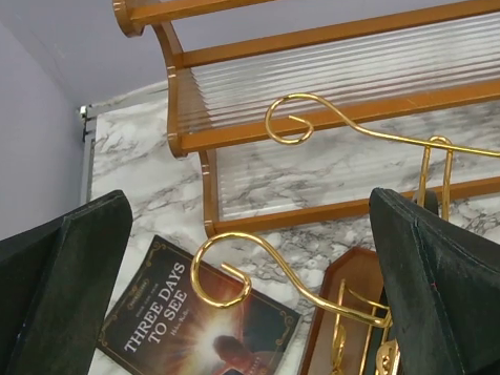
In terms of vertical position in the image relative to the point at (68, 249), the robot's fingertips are further up.
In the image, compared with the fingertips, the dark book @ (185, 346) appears lower.
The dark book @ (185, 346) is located 15 inches from the end effector's fingertips.
